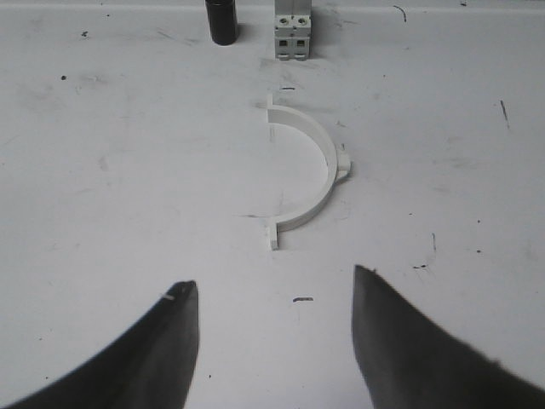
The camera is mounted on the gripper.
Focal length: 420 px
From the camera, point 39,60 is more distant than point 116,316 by 12.6 centimeters.
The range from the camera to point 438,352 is 7.5 centimeters.
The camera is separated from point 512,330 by 31.5 centimeters.
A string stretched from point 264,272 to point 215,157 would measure 12.1 centimeters.
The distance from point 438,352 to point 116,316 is 29.9 centimeters.
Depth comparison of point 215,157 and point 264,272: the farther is point 215,157.
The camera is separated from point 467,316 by 32.0 centimeters.
